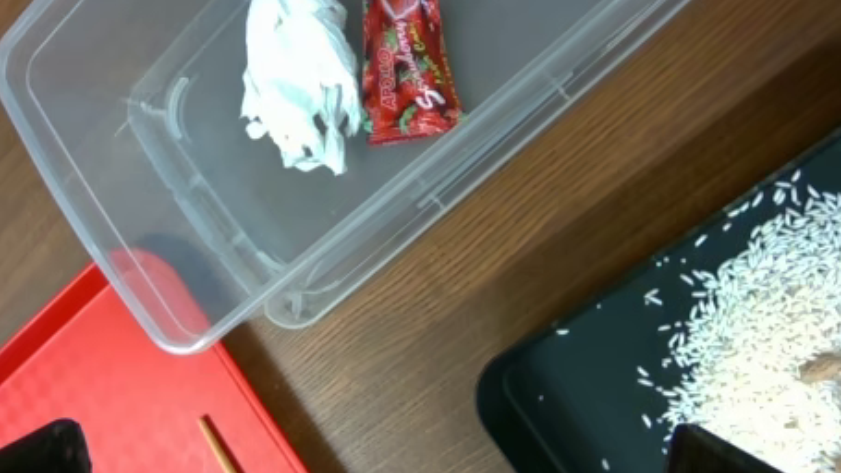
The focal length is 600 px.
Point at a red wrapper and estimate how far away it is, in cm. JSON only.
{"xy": [411, 100], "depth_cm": 31.1}
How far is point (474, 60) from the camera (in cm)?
32.0
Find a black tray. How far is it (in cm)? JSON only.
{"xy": [562, 398], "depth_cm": 30.5}
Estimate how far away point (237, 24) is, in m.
0.360
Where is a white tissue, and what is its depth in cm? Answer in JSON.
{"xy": [300, 65], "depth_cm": 31.9}
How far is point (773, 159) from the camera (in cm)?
28.0
